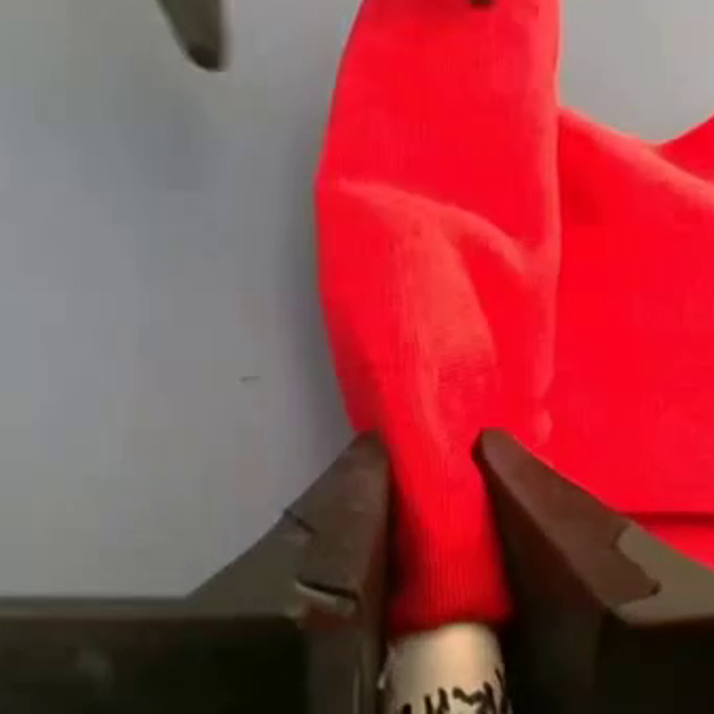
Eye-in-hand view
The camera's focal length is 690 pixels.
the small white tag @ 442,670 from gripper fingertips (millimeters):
36
